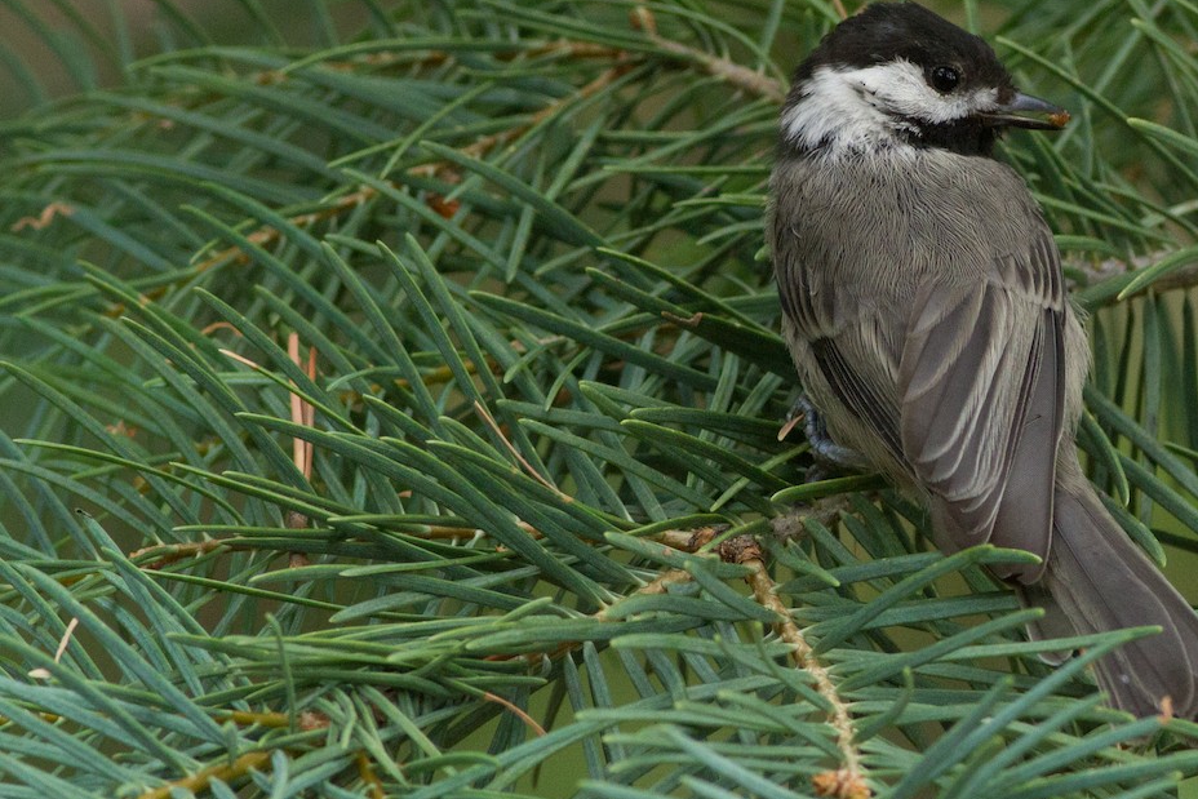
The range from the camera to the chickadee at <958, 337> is 329 mm.
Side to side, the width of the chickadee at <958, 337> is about 44 mm.
